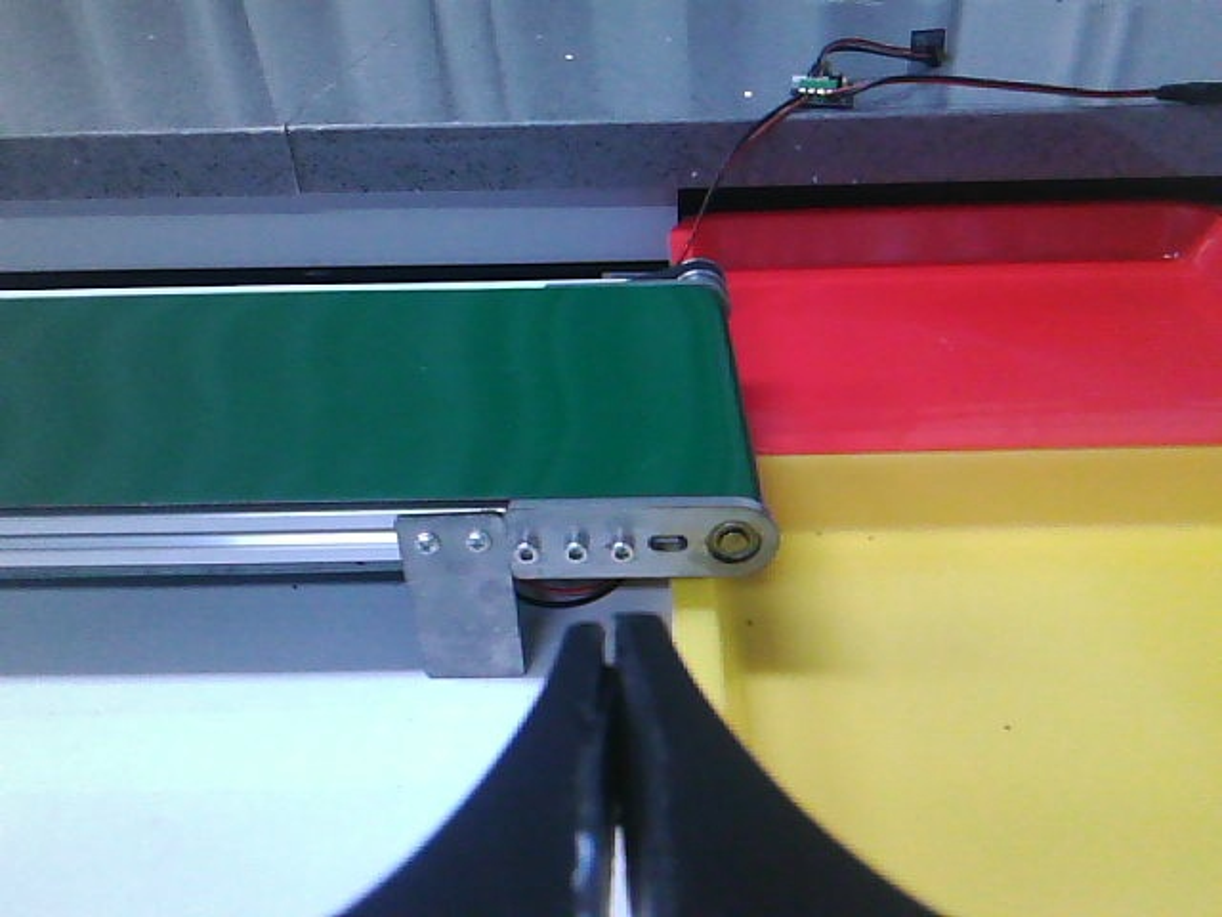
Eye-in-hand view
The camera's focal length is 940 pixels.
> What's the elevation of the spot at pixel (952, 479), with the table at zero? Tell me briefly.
Relative to the table, the height of the spot at pixel (952, 479) is 1.8 cm.
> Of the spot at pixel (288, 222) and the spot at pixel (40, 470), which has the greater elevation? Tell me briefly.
The one that's higher is the spot at pixel (40, 470).
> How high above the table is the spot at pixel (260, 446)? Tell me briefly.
Measured up from the table, the spot at pixel (260, 446) is at 6.9 cm.
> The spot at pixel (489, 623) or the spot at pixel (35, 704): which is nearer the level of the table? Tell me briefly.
The one that's lower is the spot at pixel (35, 704).
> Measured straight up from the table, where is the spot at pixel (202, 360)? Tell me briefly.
Measured up from the table, the spot at pixel (202, 360) is at 6.9 cm.
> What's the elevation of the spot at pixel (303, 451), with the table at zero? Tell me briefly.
Relative to the table, the height of the spot at pixel (303, 451) is 6.9 cm.
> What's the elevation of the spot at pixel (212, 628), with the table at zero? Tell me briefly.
The spot at pixel (212, 628) is 0.0 cm above the table.
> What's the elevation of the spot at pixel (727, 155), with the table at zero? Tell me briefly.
Relative to the table, the height of the spot at pixel (727, 155) is 6.9 cm.
